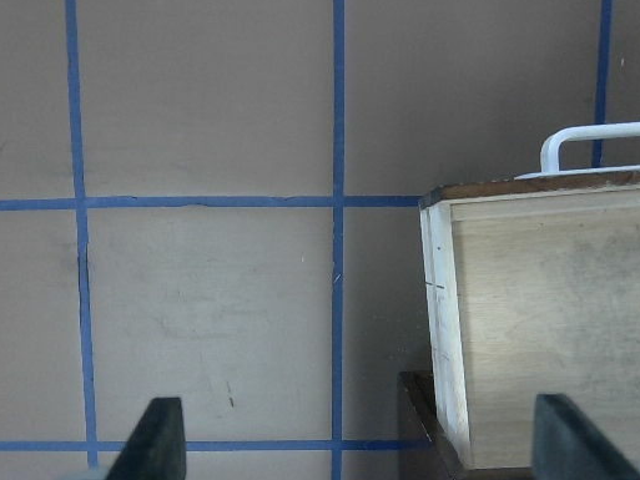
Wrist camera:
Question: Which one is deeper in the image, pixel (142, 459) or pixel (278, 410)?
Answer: Pixel (278, 410)

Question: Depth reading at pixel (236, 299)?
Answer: 55 cm

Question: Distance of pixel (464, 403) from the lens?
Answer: 41 cm

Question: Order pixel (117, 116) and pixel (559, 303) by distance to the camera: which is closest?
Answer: Pixel (559, 303)

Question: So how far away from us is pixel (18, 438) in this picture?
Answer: 55 cm

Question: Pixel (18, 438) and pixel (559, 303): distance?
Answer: 51 cm

